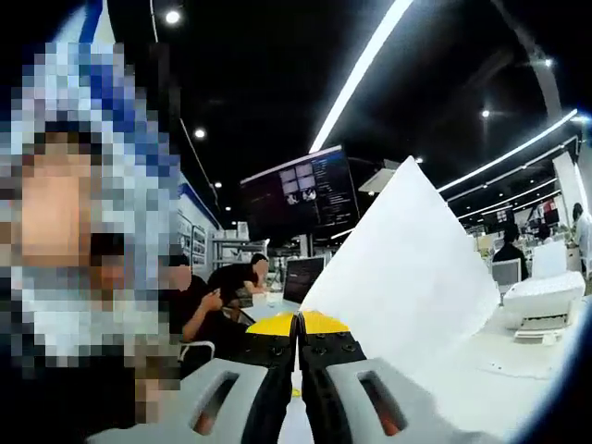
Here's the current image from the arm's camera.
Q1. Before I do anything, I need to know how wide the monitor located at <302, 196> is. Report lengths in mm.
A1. 343 mm

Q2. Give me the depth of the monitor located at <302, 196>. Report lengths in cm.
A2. 87.4 cm

